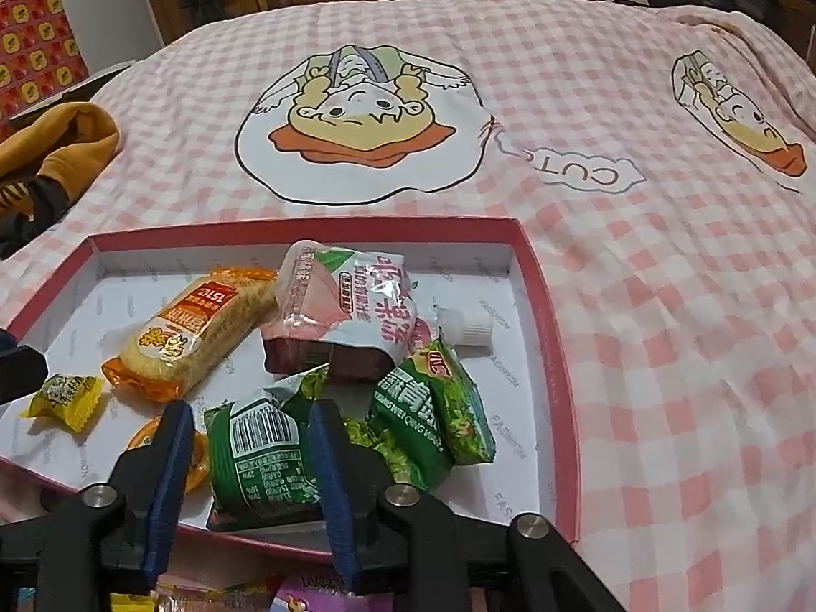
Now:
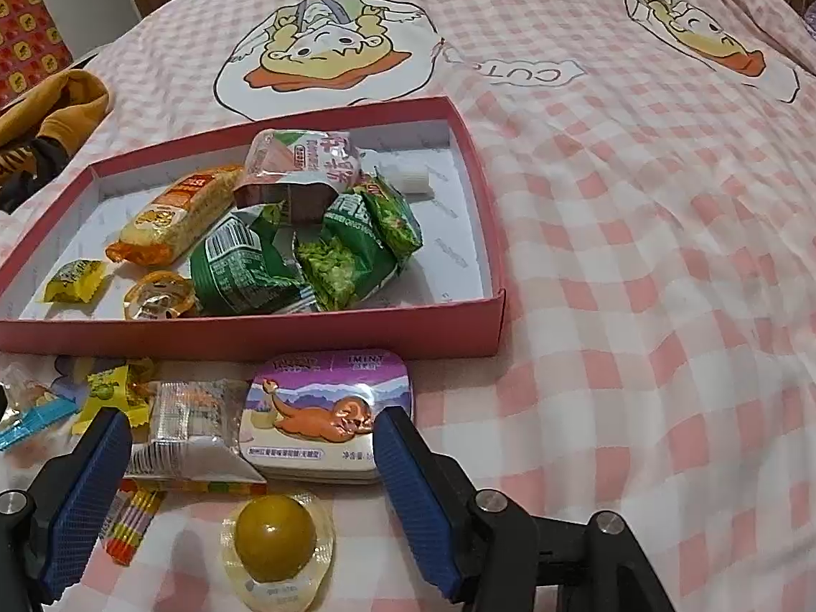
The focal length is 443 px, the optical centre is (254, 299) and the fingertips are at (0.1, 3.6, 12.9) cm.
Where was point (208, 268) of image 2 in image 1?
[232, 462]
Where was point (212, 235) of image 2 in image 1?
[237, 414]
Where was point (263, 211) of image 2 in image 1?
[302, 384]
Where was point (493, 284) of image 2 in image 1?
[558, 492]
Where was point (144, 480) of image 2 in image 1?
out of view
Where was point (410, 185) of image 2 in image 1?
[470, 338]
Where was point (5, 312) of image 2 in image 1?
out of view
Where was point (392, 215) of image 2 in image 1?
[460, 414]
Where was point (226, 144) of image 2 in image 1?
[251, 239]
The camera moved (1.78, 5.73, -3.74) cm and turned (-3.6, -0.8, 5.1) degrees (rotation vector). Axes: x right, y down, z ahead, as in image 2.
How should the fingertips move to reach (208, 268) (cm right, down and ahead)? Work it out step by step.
Match in image 1: (232, 462)
Lens distortion: small
With the camera's turn undone = (232, 462) rotated by (3.6, 0.8, -5.1) degrees = (252, 432)
Disparity in y = 432 − 268 = 164 px
Pixels from centre = 432 − 299 = 133 px
Depth = (focal length × move down − pixels from centre × move ahead) ÷ disparity = (443 × 5.73 − 133 × (-3.74)) ÷ 164 = (2538.39 − (-497.42)) ÷ 164 = 3035.81 ÷ 164 = 18.5 cm
Right of the camera = (x − centre x) × depth ÷ focal length = (208 − 254) × 18.5 ÷ 443 = -1.9 cm
Down from the camera = (y − centre y) × depth ÷ focal length = (268 − 299) × 18.5 ÷ 443 = -1.3 cm
Offset = (right, down, depth) − fingertips = (-1.9, -1.3, 18.5) − (0.1, 3.6, 12.9) = (-2.0, -4.9, 5.6) cm
Between the fingers? no
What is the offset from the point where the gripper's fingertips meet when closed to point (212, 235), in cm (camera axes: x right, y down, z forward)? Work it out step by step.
Match in image 1: (237, 414)
Lens distortion: small
With the camera's turn undone = (237, 414) rotated by (3.6, 0.8, -5.1) degrees = (252, 385)
Disparity in y = 385 − 235 = 150 px
Pixels from centre = 385 − 299 = 86 px
Depth = (focal length × move down − pixels from centre × move ahead) ÷ disparity = (443 × 5.73 − 86 × (-3.74)) ÷ 150 = (2538.39 − (-321.64)) ÷ 150 = 2860.03 ÷ 150 = 19.1 cm
Right of the camera = (x − centre x) × depth ÷ focal length = (212 − 254) × 19.1 ÷ 443 = -1.8 cm
Down from the camera = (y − centre y) × depth ÷ focal length = (235 − 299) × 19.1 ÷ 443 = -2.8 cm
Offset = (right, down, depth) − fingertips = (-1.8, -2.8, 19.1) − (0.1, 3.6, 12.9) = (-1.9, -6.4, 6.2) cm
Between the fingers? no
